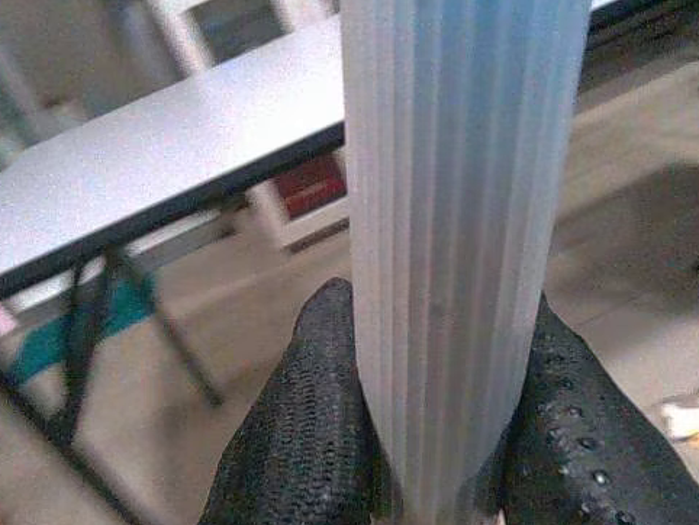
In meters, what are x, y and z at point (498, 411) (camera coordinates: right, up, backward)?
(0.016, -0.016, -0.065)

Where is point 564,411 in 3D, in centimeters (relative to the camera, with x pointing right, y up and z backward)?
(2.3, -1.6, -6.3)

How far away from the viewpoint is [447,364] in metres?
0.06

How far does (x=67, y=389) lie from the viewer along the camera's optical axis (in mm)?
696

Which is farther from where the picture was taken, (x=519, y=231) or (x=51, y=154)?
(x=51, y=154)

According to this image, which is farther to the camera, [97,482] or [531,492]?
[97,482]

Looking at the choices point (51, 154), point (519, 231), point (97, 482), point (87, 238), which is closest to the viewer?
point (519, 231)

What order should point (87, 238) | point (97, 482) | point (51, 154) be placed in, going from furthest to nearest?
point (51, 154) > point (97, 482) > point (87, 238)

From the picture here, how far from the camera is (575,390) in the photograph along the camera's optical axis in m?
0.06

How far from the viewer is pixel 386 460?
0.07 m

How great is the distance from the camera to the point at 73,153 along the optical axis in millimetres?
893

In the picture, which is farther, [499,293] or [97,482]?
[97,482]

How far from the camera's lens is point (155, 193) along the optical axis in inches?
23.28

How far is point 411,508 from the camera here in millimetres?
76

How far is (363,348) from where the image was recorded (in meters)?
0.07

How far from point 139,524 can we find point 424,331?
0.82 meters

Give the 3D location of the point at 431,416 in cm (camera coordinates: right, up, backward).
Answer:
(0.9, -1.7, -6.5)

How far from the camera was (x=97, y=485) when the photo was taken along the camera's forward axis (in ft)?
2.35

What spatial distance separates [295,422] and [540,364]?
1.14 inches
